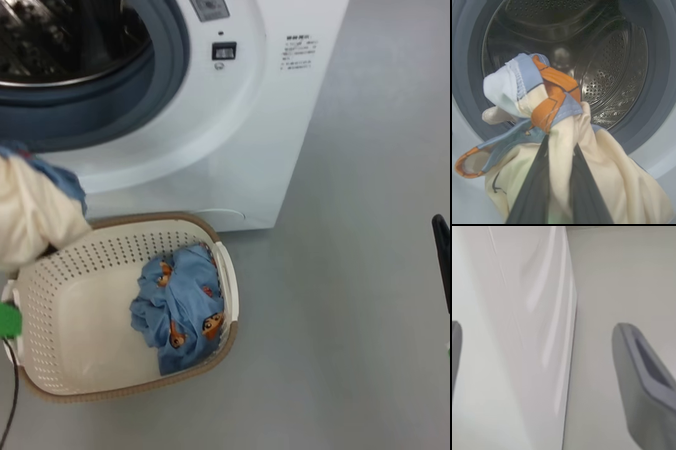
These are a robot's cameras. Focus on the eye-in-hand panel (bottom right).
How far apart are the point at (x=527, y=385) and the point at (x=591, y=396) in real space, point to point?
~25 centimetres

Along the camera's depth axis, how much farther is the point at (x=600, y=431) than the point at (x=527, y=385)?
~19 centimetres

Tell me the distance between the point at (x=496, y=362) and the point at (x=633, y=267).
~60 centimetres

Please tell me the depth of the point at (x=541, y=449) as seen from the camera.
~44 centimetres

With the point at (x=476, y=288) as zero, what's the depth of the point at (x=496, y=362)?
~5 centimetres

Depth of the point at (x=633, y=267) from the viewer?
~86 centimetres

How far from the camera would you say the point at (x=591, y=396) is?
~63 centimetres

